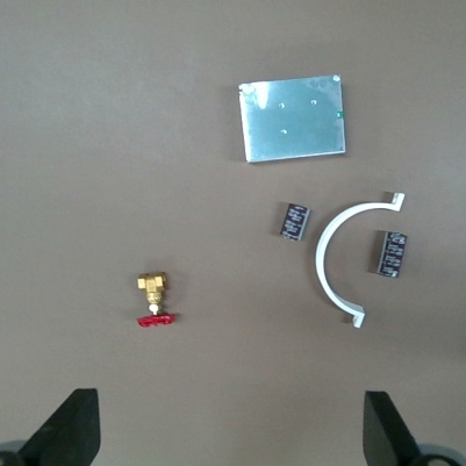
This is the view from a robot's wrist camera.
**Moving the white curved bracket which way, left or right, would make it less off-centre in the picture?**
left

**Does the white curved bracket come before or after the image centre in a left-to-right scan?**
after

